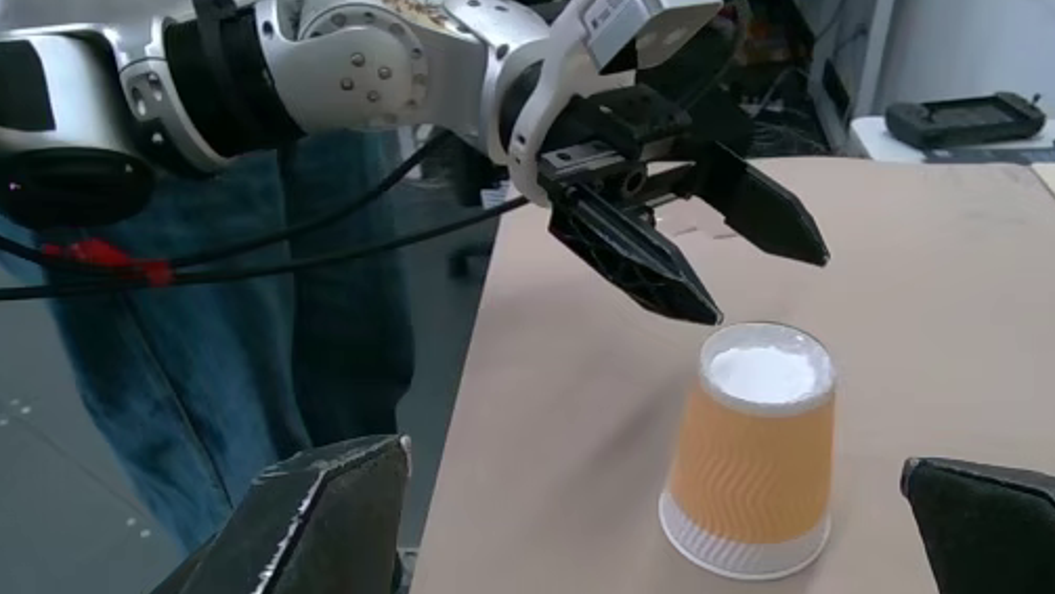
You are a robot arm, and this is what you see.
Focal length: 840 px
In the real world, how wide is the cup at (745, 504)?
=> ~2.3 in
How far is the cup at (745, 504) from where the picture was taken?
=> ~12.4 in
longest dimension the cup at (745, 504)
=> ~4.0 in
